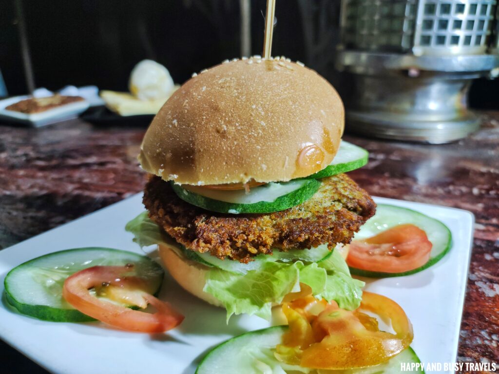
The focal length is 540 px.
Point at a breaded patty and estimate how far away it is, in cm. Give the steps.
Pixel: (263, 228)
Edges: (153, 220), (373, 214)
Size in pixels = sqrt((373 - 153)**2 + (220 - 214)**2) = 220 px
Real size ~ 9.6 cm
Distance from the camera = focal length * real size / size in pixels = 540 * 9.6 / 220 = 23.6 cm
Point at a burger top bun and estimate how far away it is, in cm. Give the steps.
Pixel: (245, 125)
Edges: (142, 144), (342, 107)
Size in pixels = sqrt((342 - 142)**2 + (144 - 107)**2) = 203 px
Real size ~ 8.8 cm
Distance from the camera = focal length * real size / size in pixels = 540 * 8.8 / 203 = 23.4 cm
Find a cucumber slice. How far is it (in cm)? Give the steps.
Pixel: (53, 272)
Edges: (5, 295), (152, 260)
Size in pixels = sqrt((152 - 5)**2 + (295 - 260)**2) = 151 px
Real size ~ 7.0 cm
Distance from the camera = focal length * real size / size in pixels = 540 * 7.0 / 151 = 25.0 cm
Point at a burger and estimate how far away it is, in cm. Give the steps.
Pixel: (252, 186)
Edges: (232, 60), (268, 318)
Size in pixels = sqrt((268 - 232)**2 + (318 - 60)**2) = 260 px
Real size ~ 11.3 cm
Distance from the camera = focal length * real size / size in pixels = 540 * 11.3 / 260 = 23.5 cm
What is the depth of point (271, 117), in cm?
22.7
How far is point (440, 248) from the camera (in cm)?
27.6
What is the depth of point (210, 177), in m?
0.22
